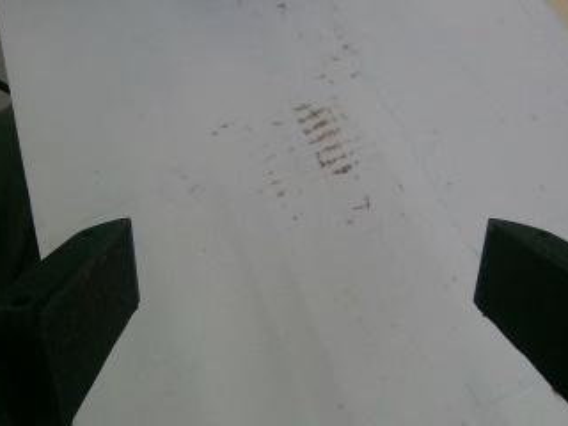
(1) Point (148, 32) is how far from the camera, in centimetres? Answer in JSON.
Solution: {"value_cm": 35.1}
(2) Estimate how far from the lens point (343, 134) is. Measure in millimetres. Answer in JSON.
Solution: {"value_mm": 323}
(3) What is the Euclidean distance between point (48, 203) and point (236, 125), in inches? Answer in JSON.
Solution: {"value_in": 6.3}
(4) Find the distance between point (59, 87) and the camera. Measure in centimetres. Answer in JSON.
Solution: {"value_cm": 32.7}
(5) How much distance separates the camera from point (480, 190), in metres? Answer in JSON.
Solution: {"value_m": 0.312}
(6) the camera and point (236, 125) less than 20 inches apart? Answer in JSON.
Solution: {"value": true}
